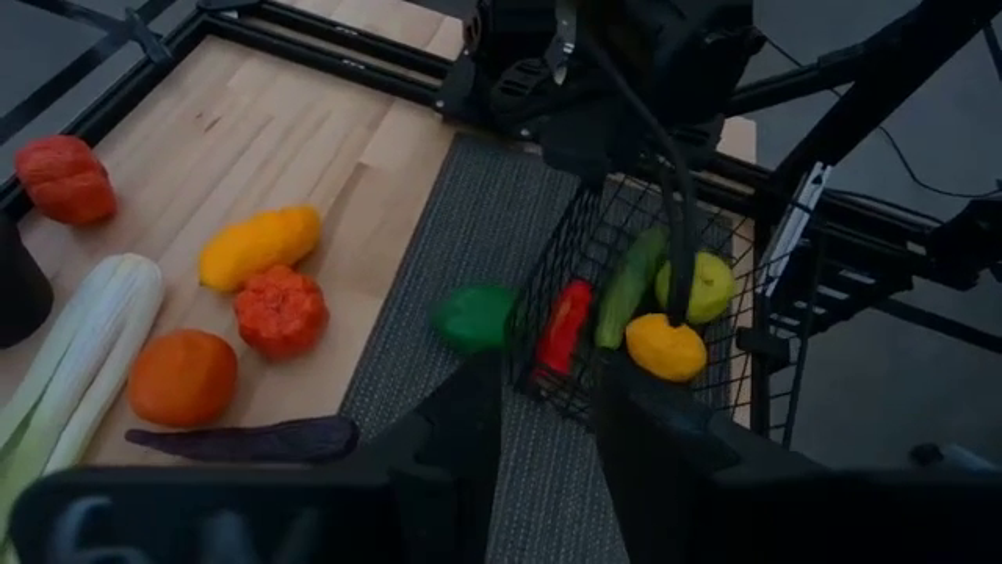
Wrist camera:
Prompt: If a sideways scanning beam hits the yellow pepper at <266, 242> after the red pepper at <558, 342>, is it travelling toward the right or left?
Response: left

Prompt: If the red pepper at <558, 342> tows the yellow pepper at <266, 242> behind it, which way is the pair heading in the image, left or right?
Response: right

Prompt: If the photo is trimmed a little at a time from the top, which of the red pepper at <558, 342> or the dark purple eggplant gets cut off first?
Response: the red pepper

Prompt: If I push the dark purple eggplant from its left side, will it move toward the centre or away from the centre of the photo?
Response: toward the centre

